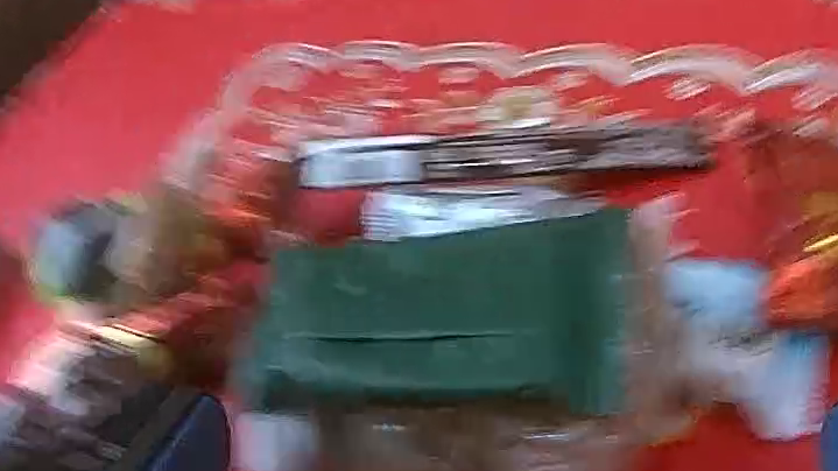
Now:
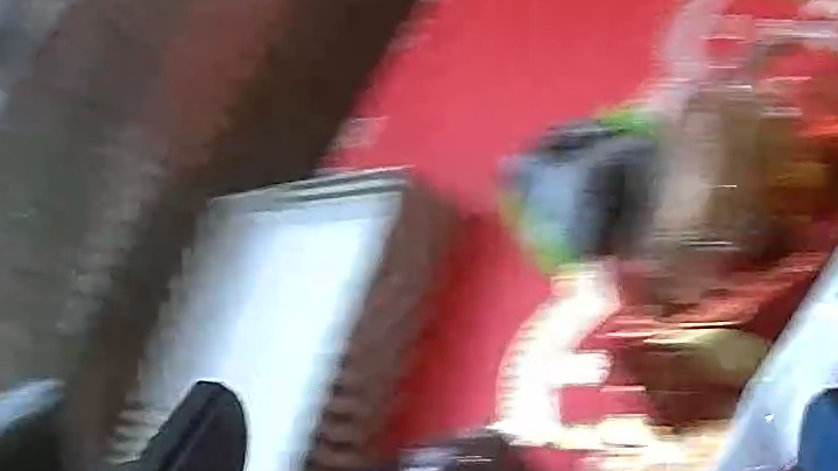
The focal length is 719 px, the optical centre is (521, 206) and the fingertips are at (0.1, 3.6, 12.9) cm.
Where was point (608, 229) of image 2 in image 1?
[90, 277]
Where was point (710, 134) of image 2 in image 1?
[154, 211]
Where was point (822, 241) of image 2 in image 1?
[213, 293]
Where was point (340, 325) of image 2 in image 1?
out of view
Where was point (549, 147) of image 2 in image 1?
[70, 214]
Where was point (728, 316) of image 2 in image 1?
[146, 329]
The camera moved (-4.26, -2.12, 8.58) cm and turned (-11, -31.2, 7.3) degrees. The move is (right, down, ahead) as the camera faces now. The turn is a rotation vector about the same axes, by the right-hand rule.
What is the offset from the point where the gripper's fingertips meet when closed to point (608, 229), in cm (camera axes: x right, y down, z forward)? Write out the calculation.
Same point in image 1: (90, 277)
Lens distortion: too large to triangulate
Estimated depth ≈ 21.8 cm
Right of the camera = (x - centre x) × depth / focal length = (608 - 521) × 21.8 / 719 = 2.6 cm
Down from the camera = (y - centre y) × depth / focal length = (229 - 206) × 21.8 / 719 = 0.7 cm
From the fingertips = (right, down, depth) - fingertips = (2.6, 0.7, 21.8) - (0.1, 3.6, 12.9) = (2.5, -2.9, 8.9) cm
Would closing now pinch that exact spot? no
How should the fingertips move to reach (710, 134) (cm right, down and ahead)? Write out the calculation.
Same point in image 1: (154, 211)
Lens distortion: too large to triangulate
Estimated depth ≈ 17.9 cm
Right of the camera = (x - centre x) × depth / focal length = (710 - 521) × 17.9 / 719 = 4.7 cm
Down from the camera = (y - centre y) × depth / focal length = (134 - 206) × 17.9 / 719 = -1.8 cm
From the fingertips = (right, down, depth) - fingertips = (4.7, -1.8, 17.9) - (0.1, 3.6, 12.9) = (4.6, -5.4, 5.0) cm
Would closing now pinch that exact spot? no
